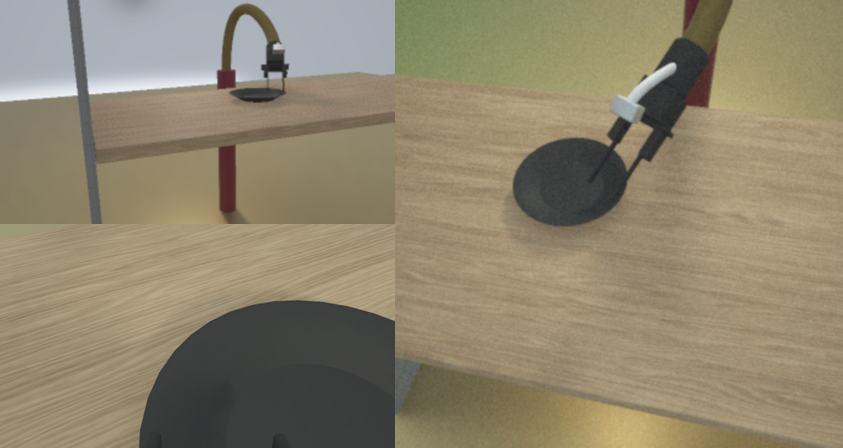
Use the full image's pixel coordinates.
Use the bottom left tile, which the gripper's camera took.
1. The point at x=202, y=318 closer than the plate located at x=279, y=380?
no
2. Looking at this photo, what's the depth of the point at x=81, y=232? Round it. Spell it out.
twenty-nine centimetres
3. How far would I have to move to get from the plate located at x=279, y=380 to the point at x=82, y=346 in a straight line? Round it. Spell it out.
twelve centimetres
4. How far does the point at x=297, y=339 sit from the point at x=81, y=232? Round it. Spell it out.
twenty-four centimetres
